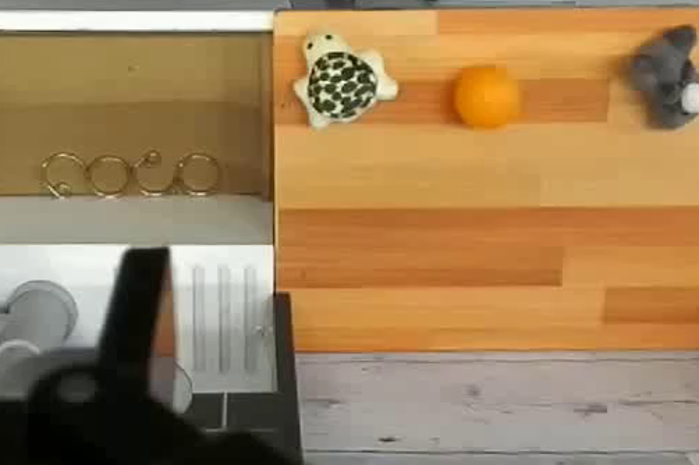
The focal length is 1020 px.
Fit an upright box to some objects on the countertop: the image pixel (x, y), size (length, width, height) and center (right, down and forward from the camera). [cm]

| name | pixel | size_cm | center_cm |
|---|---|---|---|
| orange ball | [483, 96] | [3.9, 3.5, 2.7] | [8.8, -9.2, 67.4] |
| turtle toy | [340, 84] | [6.0, 5.8, 1.6] | [-0.8, -10.4, 67.0] |

